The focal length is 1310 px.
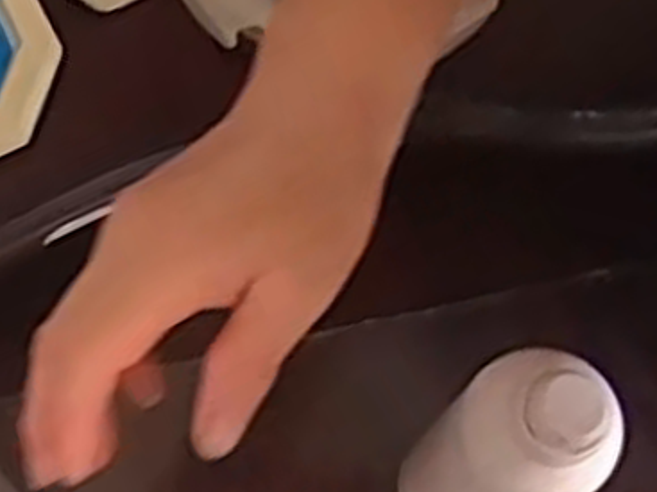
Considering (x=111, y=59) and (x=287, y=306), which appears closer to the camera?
(x=287, y=306)

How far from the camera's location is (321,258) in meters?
0.395

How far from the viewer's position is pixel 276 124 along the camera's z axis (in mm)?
399

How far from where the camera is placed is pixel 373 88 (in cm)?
40.9

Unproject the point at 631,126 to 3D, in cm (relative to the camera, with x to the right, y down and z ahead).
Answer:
(15.4, -6.1, 67.7)

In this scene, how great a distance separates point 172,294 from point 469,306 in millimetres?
381

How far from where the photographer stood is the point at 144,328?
378 millimetres

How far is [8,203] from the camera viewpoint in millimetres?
616

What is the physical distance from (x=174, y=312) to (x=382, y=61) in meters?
0.104

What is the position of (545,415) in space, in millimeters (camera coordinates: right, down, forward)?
(74, 58, 449)

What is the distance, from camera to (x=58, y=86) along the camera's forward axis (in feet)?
2.034

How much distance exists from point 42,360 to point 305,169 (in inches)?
3.98

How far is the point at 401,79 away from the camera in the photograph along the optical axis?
0.414 metres

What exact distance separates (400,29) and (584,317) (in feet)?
1.241

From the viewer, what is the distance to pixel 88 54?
62.8 centimetres

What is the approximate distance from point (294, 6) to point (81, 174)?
23.7cm

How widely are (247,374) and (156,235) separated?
0.052 m

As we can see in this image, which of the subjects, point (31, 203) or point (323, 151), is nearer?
point (323, 151)

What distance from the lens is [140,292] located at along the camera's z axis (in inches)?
14.75

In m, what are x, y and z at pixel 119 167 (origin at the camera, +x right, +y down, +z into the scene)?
(-0.102, -0.038, 0.634)

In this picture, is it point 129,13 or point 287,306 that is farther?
point 129,13
